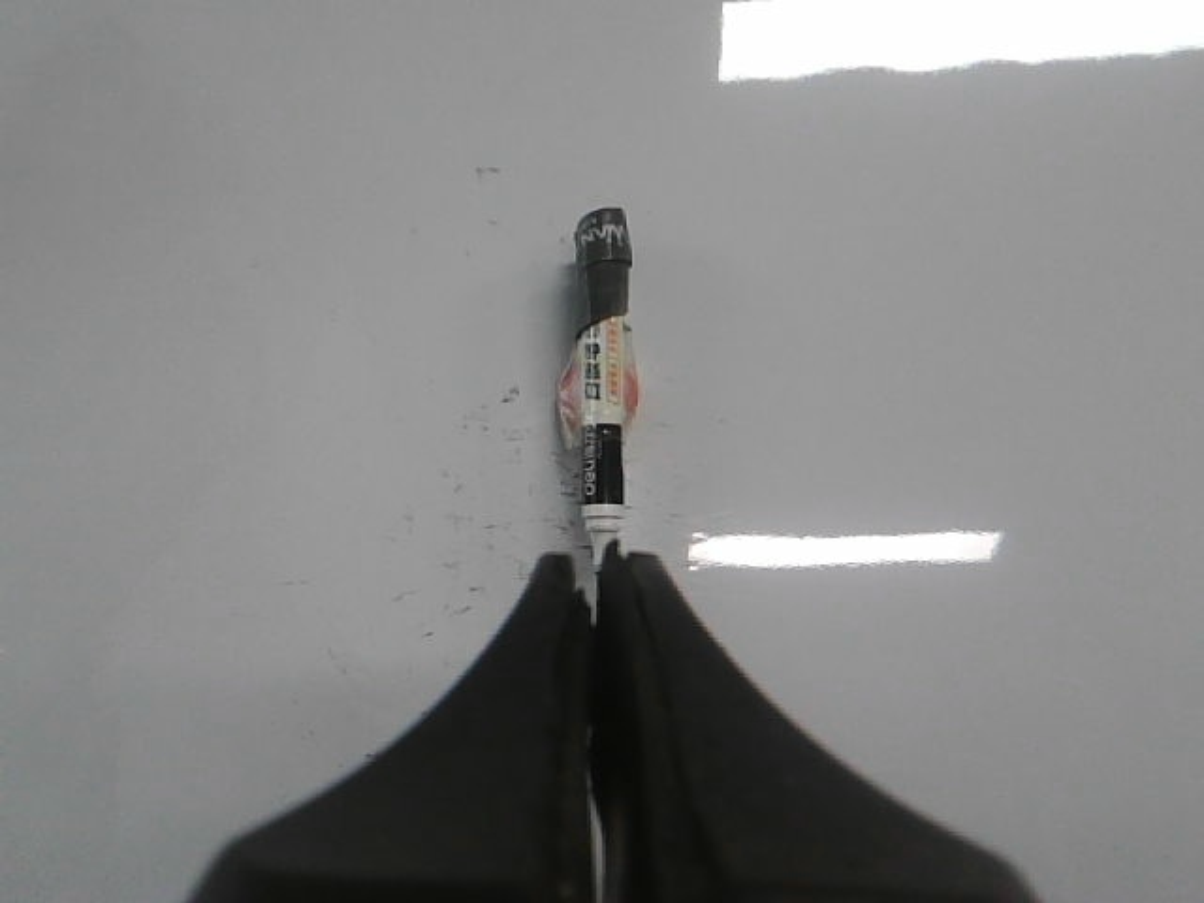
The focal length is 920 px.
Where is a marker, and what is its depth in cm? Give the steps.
Pixel: (599, 386)
Edges: (598, 209), (598, 565)
Apparent size = 565 - 209 = 356 px
Actual size ≈ 12.6 cm
Depth = focal length · actual size / apparent size = 920 · 12.6 / 356 = 32.6 cm
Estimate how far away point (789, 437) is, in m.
0.344
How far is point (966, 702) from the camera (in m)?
0.323
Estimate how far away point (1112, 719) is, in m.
0.321
